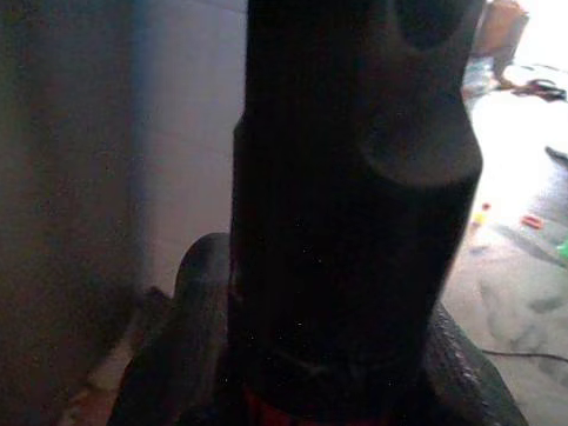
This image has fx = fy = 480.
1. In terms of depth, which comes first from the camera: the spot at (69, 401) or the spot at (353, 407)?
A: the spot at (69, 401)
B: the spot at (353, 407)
B: the spot at (353, 407)
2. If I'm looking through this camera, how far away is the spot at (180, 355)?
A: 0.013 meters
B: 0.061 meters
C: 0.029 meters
B: 0.061 meters
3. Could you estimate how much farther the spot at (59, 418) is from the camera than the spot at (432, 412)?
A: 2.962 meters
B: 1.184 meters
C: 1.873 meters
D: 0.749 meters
D: 0.749 meters
